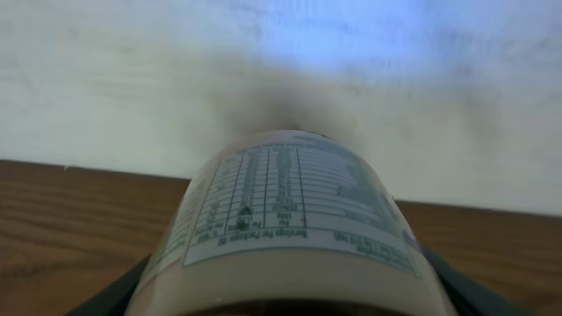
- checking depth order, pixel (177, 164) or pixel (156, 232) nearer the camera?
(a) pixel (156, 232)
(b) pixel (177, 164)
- a
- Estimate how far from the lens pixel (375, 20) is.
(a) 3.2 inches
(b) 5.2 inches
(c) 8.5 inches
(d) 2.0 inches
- b
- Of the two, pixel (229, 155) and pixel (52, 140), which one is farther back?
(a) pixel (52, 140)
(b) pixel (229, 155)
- a
